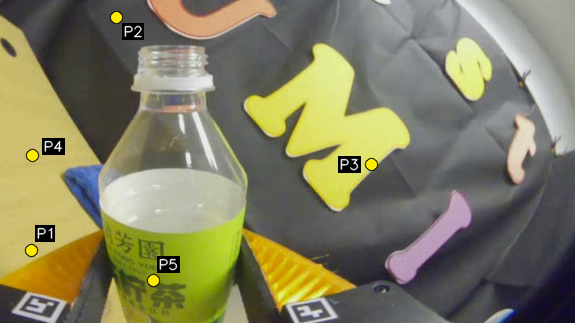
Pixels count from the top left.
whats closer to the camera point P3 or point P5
Point P5
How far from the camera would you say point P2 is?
54.1cm
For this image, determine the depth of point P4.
28.6cm
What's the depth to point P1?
18.5cm
